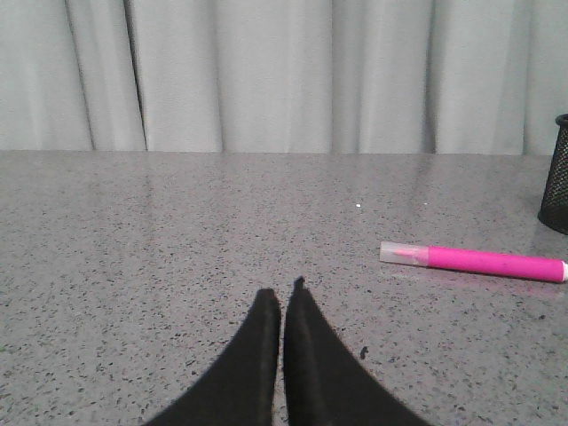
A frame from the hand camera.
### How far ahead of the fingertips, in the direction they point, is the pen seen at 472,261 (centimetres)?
18.7

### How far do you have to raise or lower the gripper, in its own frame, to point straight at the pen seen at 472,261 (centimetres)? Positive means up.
-8.7

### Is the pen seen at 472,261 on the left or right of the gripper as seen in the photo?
right

